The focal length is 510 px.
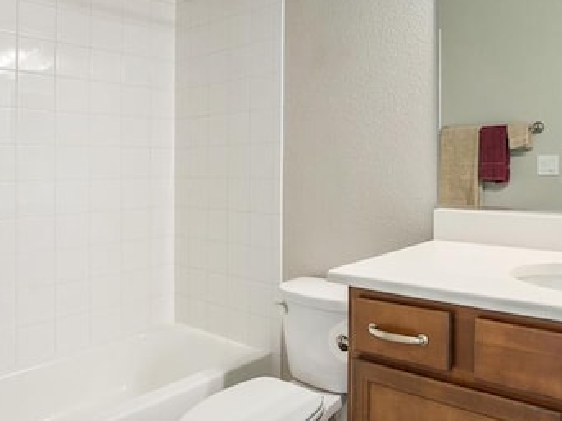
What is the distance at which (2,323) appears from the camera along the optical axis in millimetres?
2298

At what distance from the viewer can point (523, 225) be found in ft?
4.82

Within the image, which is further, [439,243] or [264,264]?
[264,264]

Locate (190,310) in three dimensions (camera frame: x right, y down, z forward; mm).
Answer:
(-440, 499, 2744)

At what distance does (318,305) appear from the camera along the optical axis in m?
1.77

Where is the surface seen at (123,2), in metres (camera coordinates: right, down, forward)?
(-0.74, -1.01, 2.52)

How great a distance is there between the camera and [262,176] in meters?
2.30

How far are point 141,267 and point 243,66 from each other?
3.70 ft

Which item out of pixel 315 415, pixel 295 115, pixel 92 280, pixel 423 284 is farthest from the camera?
pixel 92 280

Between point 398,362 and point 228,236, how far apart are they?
144cm

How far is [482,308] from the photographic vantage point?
1003 millimetres

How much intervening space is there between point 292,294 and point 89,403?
115 centimetres

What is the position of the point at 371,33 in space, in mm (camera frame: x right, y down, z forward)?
(336, -660, 1826)

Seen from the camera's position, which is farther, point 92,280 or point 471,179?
point 92,280

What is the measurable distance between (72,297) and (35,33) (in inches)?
45.5

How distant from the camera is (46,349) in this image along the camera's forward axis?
2.42 meters

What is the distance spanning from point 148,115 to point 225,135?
1.51ft

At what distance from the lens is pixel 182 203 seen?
274 cm

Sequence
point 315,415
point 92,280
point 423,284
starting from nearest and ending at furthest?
point 423,284 < point 315,415 < point 92,280

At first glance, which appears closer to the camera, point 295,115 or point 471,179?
point 471,179

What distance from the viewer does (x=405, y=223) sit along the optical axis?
5.90 ft

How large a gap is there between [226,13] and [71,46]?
0.70m

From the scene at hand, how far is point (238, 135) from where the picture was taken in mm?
2394
